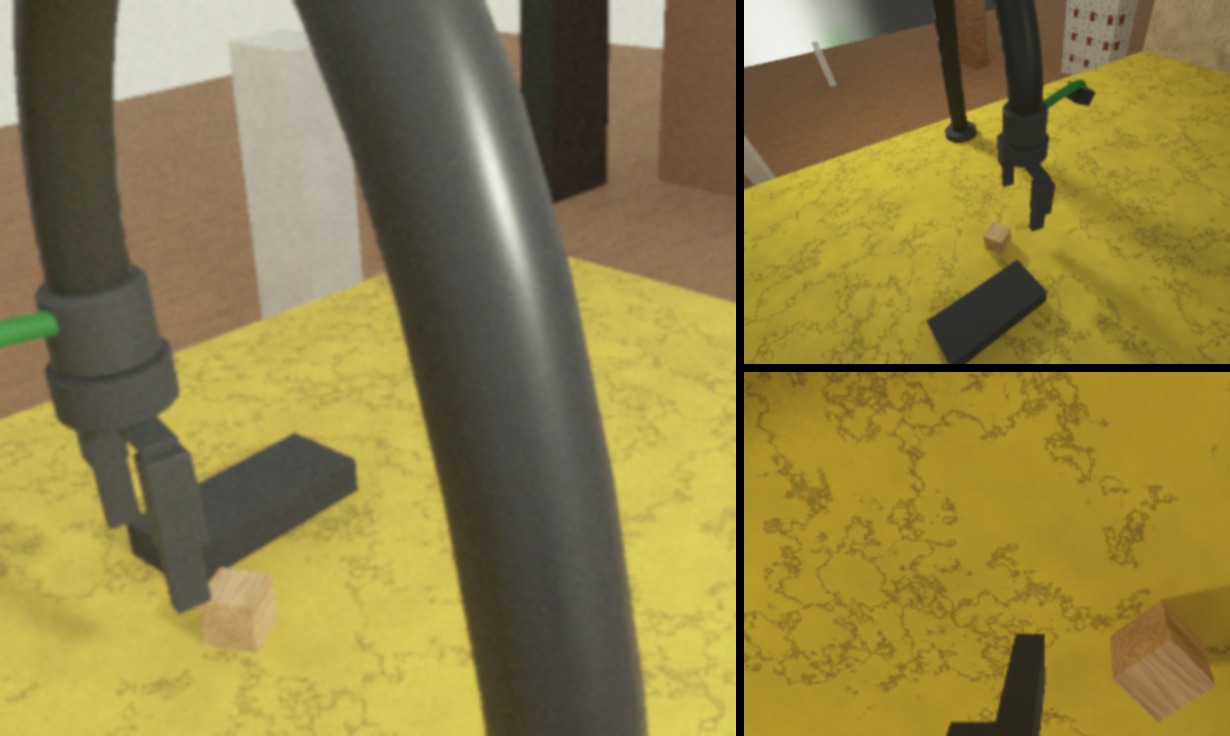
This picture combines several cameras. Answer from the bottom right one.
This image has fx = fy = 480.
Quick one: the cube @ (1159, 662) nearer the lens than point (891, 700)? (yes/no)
yes
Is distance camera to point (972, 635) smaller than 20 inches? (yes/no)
yes
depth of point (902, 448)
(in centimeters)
about 23.7 centimeters
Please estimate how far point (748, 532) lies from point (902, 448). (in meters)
about 0.094 meters
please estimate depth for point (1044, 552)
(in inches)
about 9.7 inches
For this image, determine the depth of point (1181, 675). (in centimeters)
about 22.0 centimeters
